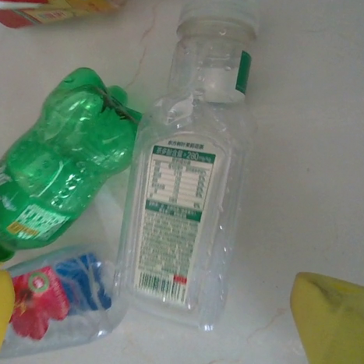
How far ahead along the tool axis is the white printed label at (x=177, y=200) from the TCP?
4.9 centimetres

Relative to where the hand is now, is the white printed label at (x=177, y=200) left or right?
right

